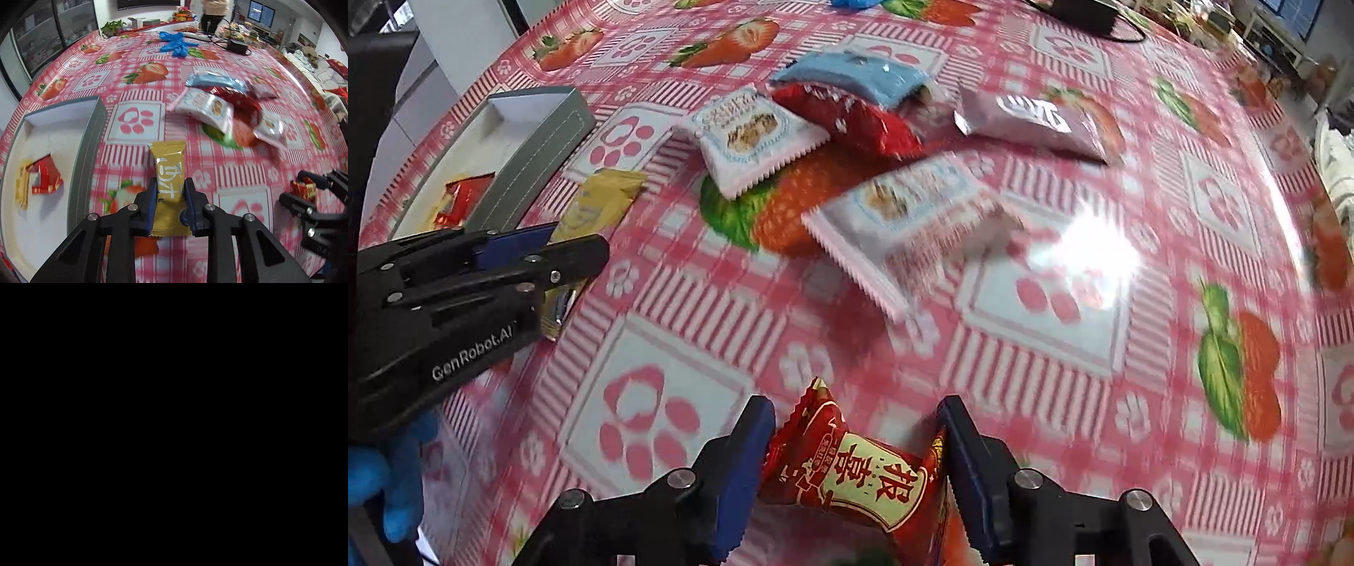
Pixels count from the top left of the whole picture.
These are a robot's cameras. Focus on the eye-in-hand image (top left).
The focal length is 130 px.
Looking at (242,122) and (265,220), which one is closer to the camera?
(265,220)

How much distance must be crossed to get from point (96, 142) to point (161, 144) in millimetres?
75

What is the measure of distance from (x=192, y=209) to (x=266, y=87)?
0.26 m

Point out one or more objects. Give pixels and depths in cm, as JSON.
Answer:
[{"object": "gold packet", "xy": [170, 185], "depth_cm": 10.9}, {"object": "grey box", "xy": [87, 152], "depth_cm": 11.4}]

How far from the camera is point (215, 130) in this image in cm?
15.5

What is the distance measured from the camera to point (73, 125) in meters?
0.15

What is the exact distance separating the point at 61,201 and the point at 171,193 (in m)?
0.13

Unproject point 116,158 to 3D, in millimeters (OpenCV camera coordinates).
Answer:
(-59, 12, 135)

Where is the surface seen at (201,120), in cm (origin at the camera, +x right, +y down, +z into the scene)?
(3.7, -3.3, 15.2)

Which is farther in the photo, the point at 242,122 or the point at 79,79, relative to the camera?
the point at 79,79

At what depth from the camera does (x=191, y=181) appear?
108mm

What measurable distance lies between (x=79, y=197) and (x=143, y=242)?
0.230ft

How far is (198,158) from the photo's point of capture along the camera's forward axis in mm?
138

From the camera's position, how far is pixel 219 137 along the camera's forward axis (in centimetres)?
15.0

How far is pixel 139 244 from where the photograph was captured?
9.6 centimetres

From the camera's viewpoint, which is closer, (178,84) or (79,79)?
(178,84)

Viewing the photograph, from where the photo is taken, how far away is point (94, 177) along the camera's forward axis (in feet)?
0.41

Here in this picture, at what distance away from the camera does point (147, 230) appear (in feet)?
0.21
